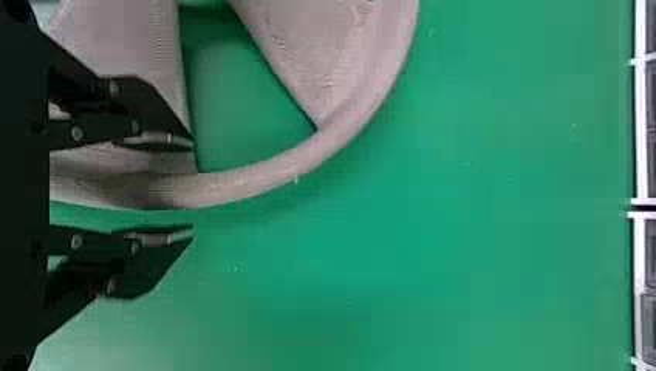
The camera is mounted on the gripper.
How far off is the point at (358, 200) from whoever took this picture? 11.8 inches
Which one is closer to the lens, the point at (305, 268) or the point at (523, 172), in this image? the point at (305, 268)
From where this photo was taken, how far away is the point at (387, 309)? 11.8 inches
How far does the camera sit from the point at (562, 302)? 13.4 inches
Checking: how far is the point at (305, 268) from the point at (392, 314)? 3.6 inches
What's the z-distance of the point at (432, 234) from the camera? 12.1 inches
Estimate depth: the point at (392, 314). 11.8 inches
